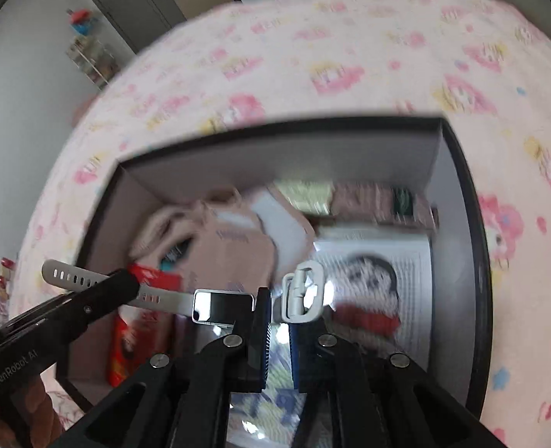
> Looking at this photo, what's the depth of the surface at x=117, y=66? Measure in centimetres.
159.7cm
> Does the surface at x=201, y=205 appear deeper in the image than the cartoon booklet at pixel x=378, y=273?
yes
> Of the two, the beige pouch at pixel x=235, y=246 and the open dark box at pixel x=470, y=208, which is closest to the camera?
the open dark box
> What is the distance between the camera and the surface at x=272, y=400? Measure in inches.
5.2in
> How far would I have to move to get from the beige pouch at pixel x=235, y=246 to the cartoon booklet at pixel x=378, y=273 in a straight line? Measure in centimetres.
10.5cm
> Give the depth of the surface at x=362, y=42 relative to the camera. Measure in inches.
12.5in
